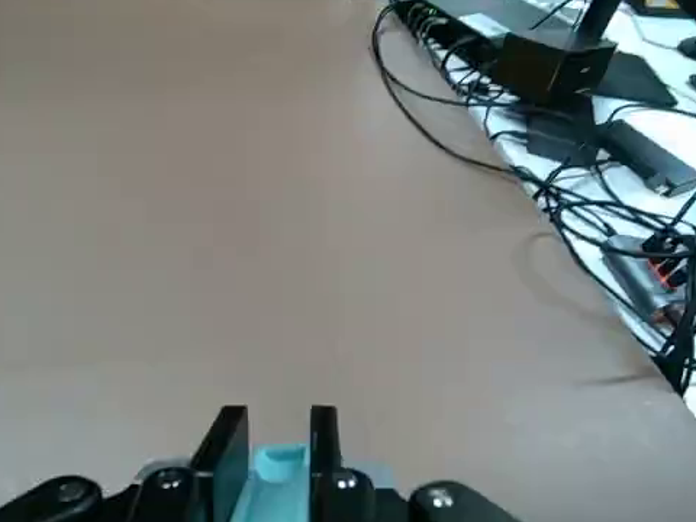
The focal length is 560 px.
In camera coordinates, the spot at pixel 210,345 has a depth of 446mm.
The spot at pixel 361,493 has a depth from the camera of 105mm.
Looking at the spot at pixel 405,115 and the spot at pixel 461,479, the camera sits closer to the spot at pixel 461,479.
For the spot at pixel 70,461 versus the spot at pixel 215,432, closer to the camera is the spot at pixel 215,432.
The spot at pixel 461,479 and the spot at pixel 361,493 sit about 336mm from each other.
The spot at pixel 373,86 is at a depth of 796mm.
